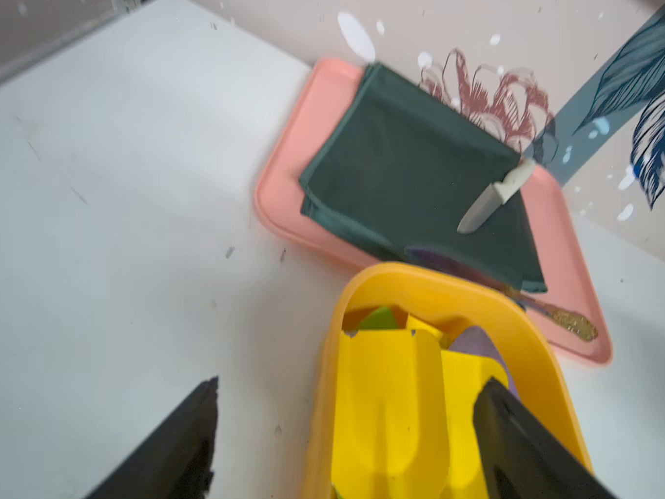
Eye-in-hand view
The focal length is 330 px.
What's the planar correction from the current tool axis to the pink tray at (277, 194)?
Left 6.1 cm and down 2.9 cm.

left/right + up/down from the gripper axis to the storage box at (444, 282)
Right 6.2 cm and down 5.0 cm.

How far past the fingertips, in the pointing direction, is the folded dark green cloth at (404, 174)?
About 26.6 cm.

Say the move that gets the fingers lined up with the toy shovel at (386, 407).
Right 2.0 cm and down 8.5 cm.

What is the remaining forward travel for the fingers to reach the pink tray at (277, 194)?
About 19.1 cm.

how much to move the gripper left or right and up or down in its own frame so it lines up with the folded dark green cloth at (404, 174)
Right 5.9 cm and down 4.2 cm.

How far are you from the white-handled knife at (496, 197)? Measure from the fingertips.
About 34.8 cm.

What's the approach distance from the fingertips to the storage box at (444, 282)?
About 10.9 cm.

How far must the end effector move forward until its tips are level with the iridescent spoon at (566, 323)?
About 18.1 cm.

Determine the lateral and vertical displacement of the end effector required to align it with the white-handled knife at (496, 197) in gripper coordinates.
Right 17.4 cm and down 7.9 cm.

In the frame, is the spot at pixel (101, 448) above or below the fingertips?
Below.

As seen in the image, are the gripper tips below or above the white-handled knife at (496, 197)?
Below.

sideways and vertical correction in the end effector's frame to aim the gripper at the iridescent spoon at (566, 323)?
Right 21.7 cm and down 15.8 cm.

